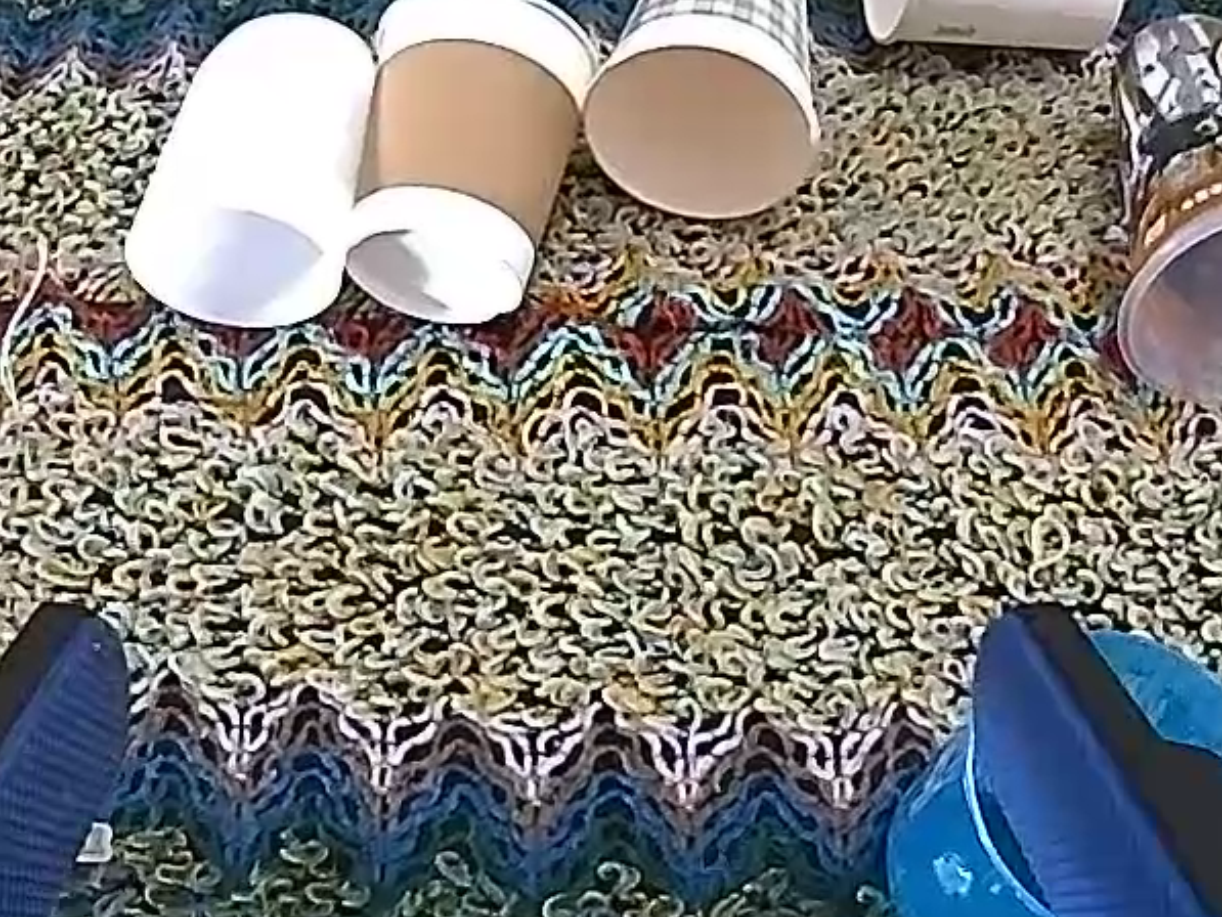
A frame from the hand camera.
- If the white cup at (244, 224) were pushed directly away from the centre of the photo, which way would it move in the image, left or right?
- Left.
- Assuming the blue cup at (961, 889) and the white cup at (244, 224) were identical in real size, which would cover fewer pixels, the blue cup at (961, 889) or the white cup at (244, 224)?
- The white cup.
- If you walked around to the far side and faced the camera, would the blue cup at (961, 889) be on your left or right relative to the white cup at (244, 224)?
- Left.
